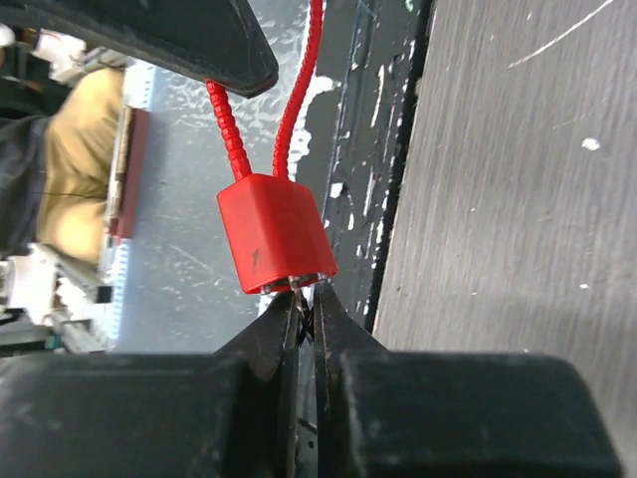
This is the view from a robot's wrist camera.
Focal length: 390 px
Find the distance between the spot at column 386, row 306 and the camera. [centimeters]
30.0cm
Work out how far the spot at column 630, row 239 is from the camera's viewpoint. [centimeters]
20.3cm
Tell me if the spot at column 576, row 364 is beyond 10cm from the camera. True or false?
True
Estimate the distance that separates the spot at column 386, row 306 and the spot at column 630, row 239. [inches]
6.1in
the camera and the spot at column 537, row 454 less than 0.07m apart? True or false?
True
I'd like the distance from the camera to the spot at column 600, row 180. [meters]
0.213m
